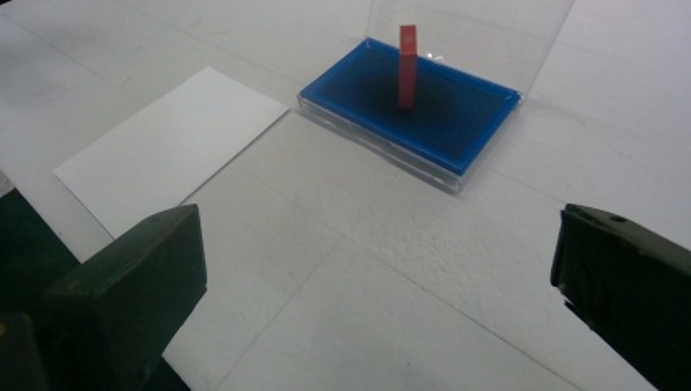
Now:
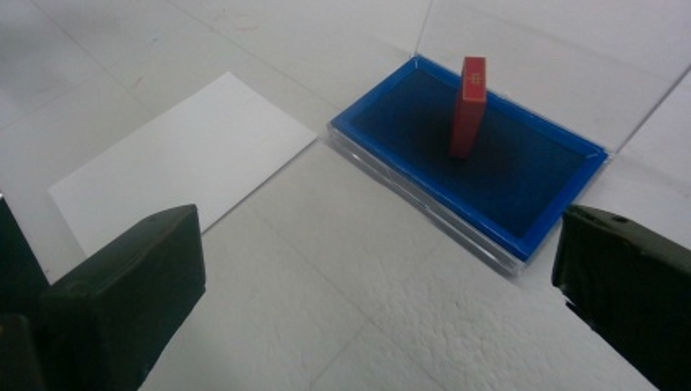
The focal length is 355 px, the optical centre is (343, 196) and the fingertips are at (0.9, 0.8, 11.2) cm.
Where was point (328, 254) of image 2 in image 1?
[305, 193]
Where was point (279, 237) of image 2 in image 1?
[263, 185]
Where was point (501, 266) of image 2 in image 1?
[445, 186]
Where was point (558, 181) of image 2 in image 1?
[484, 118]
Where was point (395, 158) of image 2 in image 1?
[355, 114]
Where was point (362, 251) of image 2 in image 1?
[333, 188]
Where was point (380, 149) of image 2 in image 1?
[342, 108]
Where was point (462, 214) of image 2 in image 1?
[411, 148]
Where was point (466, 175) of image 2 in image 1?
[412, 120]
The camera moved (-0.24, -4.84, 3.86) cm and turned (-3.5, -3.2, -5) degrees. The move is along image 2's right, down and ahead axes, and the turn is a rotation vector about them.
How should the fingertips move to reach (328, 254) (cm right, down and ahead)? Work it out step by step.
In image 1: (305, 193)
Lens distortion: small
Without the rotation = (305, 193) rotated by (3.5, 3.2, 5) degrees = (326, 169)
Parallax in y = 169 - 254 = -85 px
Pixels from centre = 169 - 196 = -27 px
Depth = (focal length · move down - pixels from centre · move ahead) / parallax = (355 · (-4.84) - (-27) · 3.86) / (-85) = (-1718.2 - (-104.22)) / (-85) = -1613.98 / (-85) = 19.0 cm
Right of the camera = (x - centre x) · depth / focal length = (328 - 343) · 19.0 / 355 = -0.8 cm
Down from the camera = (y - centre y) · depth / focal length = (254 - 196) · 19.0 / 355 = 3.1 cm
From the fingertips = (right, down, depth) - fingertips = (-0.8, 3.1, 19.0) - (0.9, 0.8, 11.2) = (-1.7, 2.3, 7.8) cm
Between the fingers? no
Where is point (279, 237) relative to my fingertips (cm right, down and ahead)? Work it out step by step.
In image 1: (263, 185)
Lens distortion: small
Without the rotation = (263, 185) rotated by (3.5, 3.2, 5) degrees = (285, 157)
Parallax in y = 157 - 237 = -80 px
Pixels from centre = 157 - 196 = -39 px
Depth = (focal length · move down - pixels from centre · move ahead) / parallax = (355 · (-4.84) - (-39) · 3.86) / (-80) = (-1718.2 - (-150.54)) / (-80) = -1567.66 / (-80) = 19.6 cm
Right of the camera = (x - centre x) · depth / focal length = (279 - 343) · 19.6 / 355 = -3.5 cm
Down from the camera = (y - centre y) · depth / focal length = (237 - 196) · 19.6 / 355 = 2.3 cm
From the fingertips = (right, down, depth) - fingertips = (-3.5, 2.3, 19.6) - (0.9, 0.8, 11.2) = (-4.4, 1.5, 8.4) cm
Between the fingers? no
